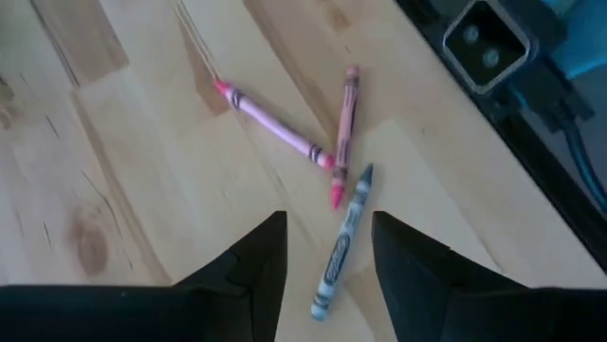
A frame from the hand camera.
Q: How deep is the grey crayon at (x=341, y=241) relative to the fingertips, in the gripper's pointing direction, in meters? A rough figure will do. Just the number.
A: 0.06
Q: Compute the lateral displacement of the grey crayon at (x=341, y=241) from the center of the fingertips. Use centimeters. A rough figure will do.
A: right: 1
